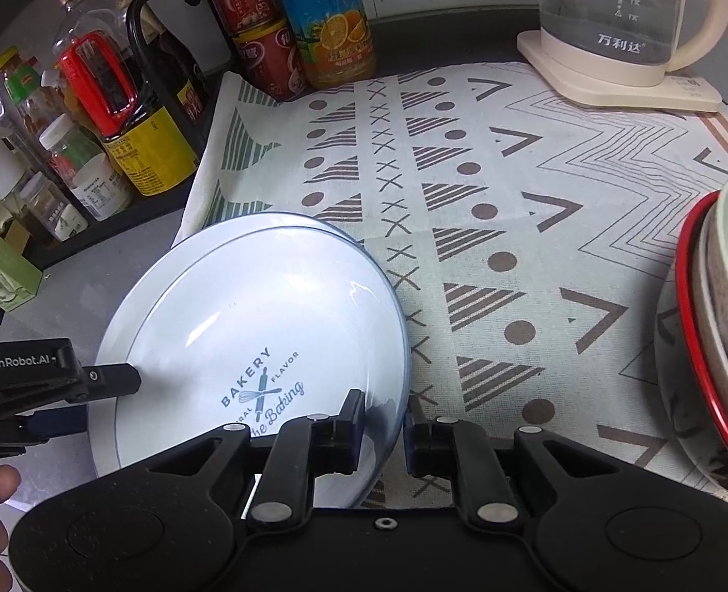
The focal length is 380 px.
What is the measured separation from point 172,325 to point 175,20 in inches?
13.68

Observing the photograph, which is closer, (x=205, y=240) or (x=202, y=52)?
(x=205, y=240)

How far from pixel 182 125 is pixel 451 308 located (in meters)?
0.24

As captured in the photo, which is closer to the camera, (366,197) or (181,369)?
(181,369)

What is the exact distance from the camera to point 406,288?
225 mm

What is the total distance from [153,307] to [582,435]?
0.24 meters

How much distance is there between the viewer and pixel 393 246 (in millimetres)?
243

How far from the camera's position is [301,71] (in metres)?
0.37

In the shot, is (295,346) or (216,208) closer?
(295,346)

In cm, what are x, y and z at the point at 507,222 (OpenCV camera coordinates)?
(9.2, -4.8, 23.4)

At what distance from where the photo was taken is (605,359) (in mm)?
177

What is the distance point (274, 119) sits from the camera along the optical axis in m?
0.36

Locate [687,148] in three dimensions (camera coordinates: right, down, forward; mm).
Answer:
(290, -139, 235)

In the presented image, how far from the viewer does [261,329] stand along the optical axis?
19.8cm

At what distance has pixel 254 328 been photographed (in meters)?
0.20

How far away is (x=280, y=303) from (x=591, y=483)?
0.557ft

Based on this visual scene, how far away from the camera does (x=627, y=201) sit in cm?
22.2

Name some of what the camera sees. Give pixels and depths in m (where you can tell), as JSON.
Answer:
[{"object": "glass kettle", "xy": [617, 26]}, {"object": "patterned cloth", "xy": [478, 216], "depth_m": 0.242}, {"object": "orange juice bottle", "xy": [328, 26], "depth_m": 0.303}, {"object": "larger blue-rimmed white plate", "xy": [131, 305], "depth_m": 0.196}]
